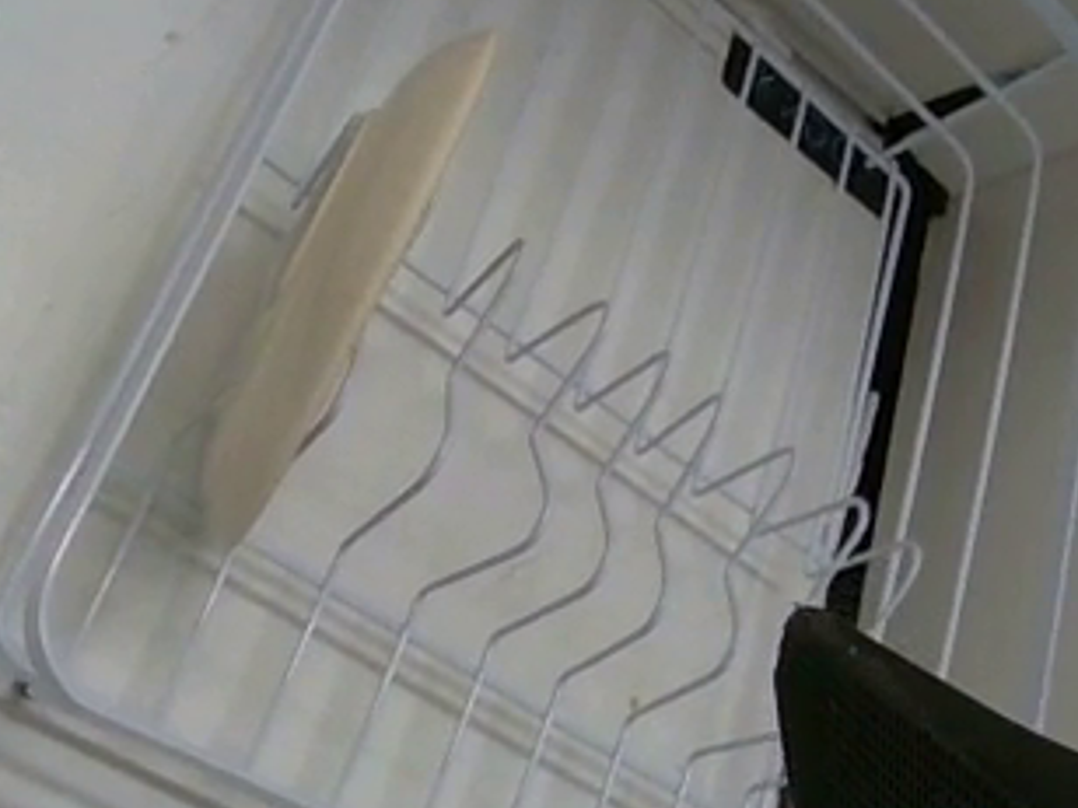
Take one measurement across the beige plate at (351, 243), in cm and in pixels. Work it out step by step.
Actual size ≈ 13.1 cm
Opposite edges: (210, 535), (452, 43)
Apparent size = √((452 - 210)² + (535 - 43)²) = 548 px
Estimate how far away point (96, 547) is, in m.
0.392
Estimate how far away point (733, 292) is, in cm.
56.2
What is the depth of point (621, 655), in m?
0.494
